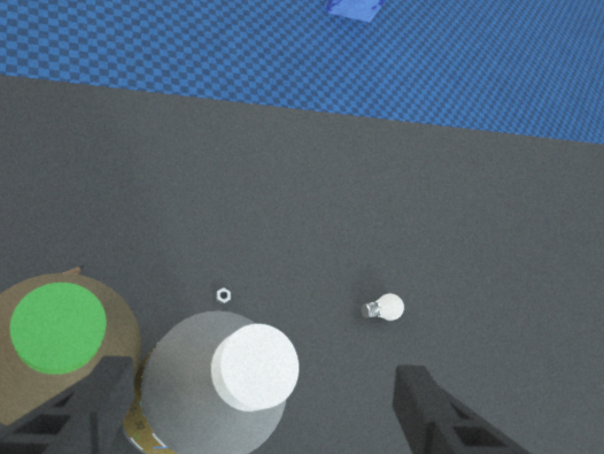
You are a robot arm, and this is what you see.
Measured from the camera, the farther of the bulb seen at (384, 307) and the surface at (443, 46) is the surface at (443, 46).
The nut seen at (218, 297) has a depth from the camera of 34.9 cm.
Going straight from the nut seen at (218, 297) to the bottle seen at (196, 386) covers 16.4 cm.
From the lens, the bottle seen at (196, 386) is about 18.6 cm away.
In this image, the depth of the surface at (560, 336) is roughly 49.3 cm.
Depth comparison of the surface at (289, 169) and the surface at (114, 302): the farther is the surface at (289, 169).
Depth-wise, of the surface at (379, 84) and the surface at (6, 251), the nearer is the surface at (6, 251).
